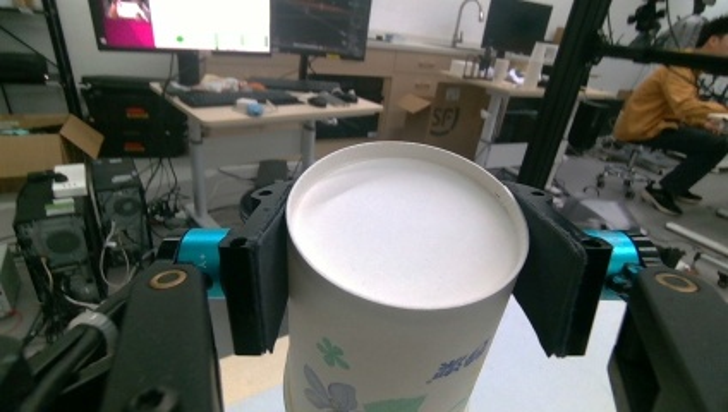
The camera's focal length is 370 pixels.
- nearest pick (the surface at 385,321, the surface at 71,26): the surface at 385,321
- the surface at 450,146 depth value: 2.7 metres
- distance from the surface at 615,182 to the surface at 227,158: 3.0 metres
